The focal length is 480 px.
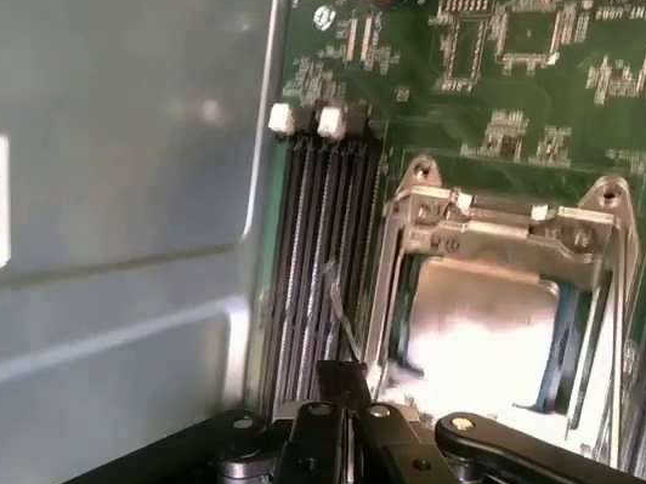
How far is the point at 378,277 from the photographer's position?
0.17 metres

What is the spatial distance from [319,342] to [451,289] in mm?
59

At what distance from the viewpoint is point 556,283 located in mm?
143

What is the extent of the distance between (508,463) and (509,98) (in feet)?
0.35

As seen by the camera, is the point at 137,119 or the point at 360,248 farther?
the point at 360,248

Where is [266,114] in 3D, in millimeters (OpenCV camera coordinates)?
(-22, -50, 186)

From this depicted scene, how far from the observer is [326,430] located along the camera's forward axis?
0.356 feet

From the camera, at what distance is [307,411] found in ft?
0.39

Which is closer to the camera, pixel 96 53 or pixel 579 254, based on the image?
pixel 96 53

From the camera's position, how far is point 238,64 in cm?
16.9

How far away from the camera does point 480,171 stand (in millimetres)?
156

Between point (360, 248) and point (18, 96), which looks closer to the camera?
point (18, 96)

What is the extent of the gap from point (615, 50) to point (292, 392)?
16.1 centimetres

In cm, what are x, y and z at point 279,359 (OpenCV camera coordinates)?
(-1.8, 4.8, 19.8)

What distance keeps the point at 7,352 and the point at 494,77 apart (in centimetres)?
15.9

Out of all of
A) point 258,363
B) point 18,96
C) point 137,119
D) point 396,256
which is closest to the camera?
point 18,96

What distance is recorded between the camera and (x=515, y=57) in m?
0.15

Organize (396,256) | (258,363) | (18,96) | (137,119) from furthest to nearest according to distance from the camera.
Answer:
1. (258,363)
2. (396,256)
3. (137,119)
4. (18,96)

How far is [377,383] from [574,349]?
0.07 m

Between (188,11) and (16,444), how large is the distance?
13.4 centimetres

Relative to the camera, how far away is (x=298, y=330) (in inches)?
7.59

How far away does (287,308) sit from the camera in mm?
195

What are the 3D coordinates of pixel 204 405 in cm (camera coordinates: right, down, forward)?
(-4.9, 6.8, 19.8)
